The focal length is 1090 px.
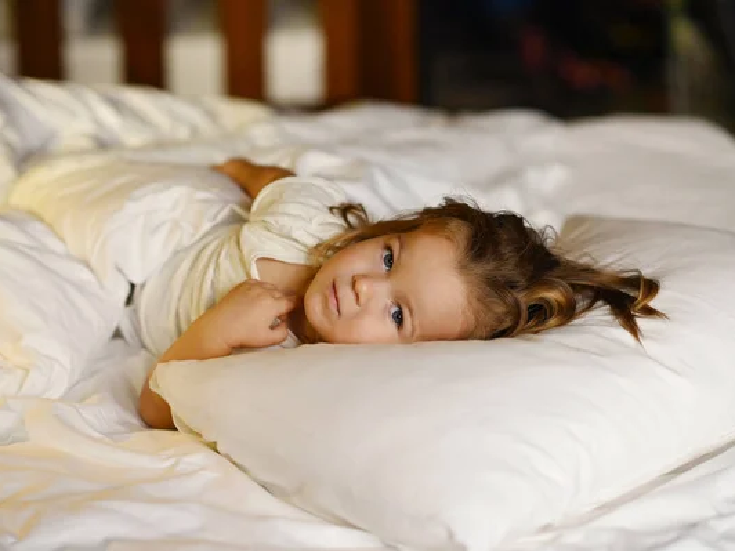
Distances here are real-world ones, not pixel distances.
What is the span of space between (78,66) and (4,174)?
0.94 metres

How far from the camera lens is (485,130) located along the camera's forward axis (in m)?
1.93

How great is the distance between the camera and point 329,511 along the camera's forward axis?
3.08ft

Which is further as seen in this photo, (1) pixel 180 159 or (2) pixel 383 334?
(1) pixel 180 159

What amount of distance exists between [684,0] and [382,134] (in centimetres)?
131

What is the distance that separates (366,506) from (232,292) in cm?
35

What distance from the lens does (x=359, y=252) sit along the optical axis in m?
1.16

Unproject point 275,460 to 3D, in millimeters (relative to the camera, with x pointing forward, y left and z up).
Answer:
(965, 81, -163)

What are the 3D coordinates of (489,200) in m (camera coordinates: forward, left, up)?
(1.55, -0.17, 0.11)

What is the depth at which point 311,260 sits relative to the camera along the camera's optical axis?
1.26 metres

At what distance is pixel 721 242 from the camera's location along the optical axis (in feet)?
4.19

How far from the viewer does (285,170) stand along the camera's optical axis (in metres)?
1.48

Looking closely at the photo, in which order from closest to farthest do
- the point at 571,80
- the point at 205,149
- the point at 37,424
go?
the point at 37,424
the point at 205,149
the point at 571,80

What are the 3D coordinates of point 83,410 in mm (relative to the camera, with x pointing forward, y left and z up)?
(1118, 291, -139)

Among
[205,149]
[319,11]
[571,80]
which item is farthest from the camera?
[571,80]

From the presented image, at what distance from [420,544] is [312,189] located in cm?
56

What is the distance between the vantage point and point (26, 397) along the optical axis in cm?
114

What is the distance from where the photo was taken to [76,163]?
4.91 feet

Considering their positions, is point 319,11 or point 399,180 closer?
point 399,180

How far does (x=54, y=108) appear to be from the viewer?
168 cm

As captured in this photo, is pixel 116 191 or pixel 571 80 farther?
pixel 571 80

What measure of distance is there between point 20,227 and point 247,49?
106cm

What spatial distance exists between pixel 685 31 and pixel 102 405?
7.19 ft
